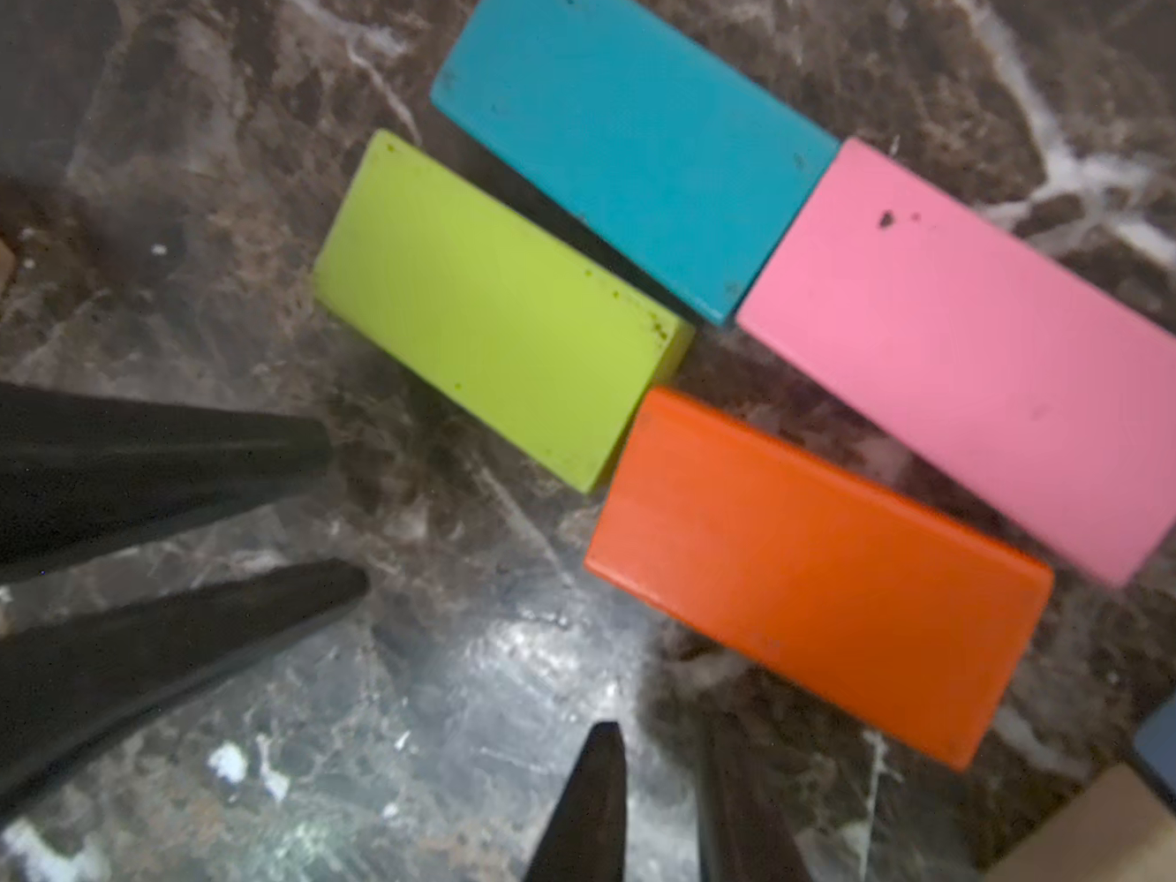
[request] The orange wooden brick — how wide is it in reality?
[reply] 0.029 m
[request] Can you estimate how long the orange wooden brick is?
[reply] 0.059 m
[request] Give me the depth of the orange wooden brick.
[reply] 0.083 m
